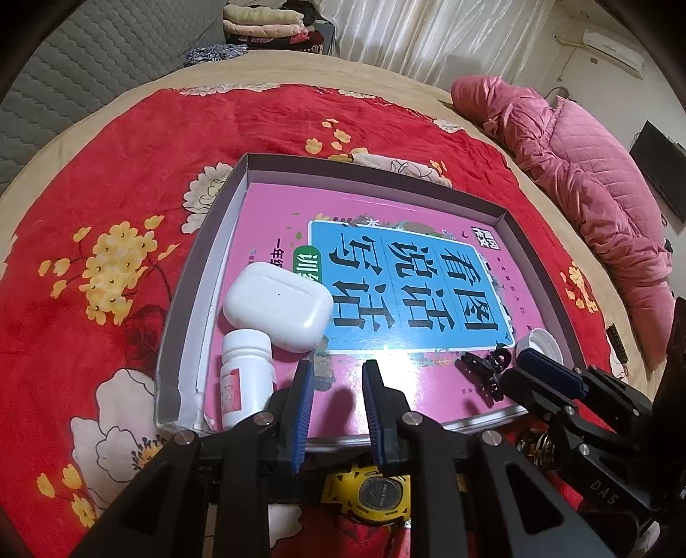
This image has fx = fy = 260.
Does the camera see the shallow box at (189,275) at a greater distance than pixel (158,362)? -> Yes
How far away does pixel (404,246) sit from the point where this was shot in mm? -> Its depth is about 215 millimetres.
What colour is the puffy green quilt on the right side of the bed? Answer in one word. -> Pink
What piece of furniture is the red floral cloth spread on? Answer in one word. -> Bed
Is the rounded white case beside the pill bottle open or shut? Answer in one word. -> Shut
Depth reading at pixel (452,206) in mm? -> Roughly 263 millimetres.
